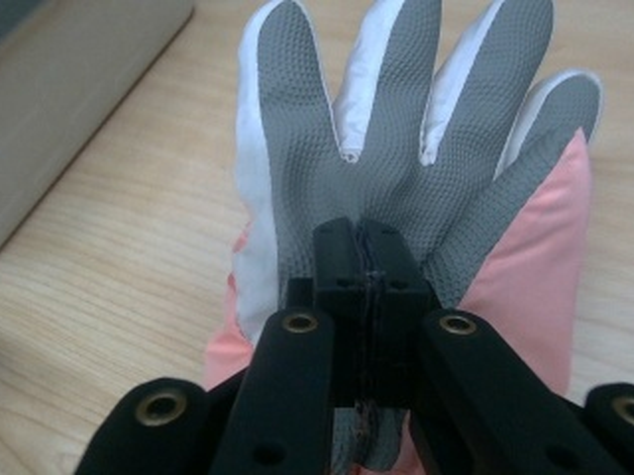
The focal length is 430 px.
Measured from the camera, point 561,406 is 5.4 cm away.
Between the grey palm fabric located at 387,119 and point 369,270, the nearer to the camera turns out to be point 369,270.
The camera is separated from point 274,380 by 5.9 cm.
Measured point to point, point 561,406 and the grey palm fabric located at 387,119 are 9.7 cm apart.
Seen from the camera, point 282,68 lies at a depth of 12.4 cm.
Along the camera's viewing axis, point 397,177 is 12.6 cm out.
